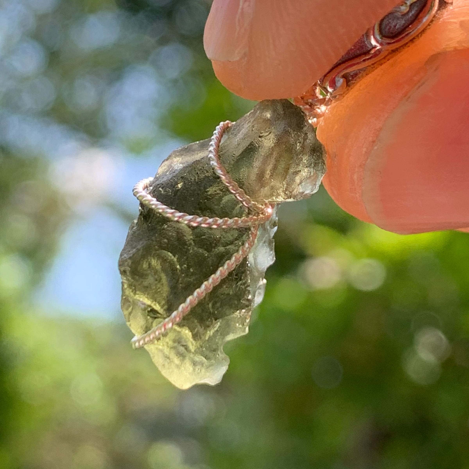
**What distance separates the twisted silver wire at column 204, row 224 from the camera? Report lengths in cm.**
5.5

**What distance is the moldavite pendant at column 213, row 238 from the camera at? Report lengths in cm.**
5.7

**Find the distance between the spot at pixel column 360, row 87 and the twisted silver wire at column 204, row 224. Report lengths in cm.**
1.6

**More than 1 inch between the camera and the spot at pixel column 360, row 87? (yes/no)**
Yes

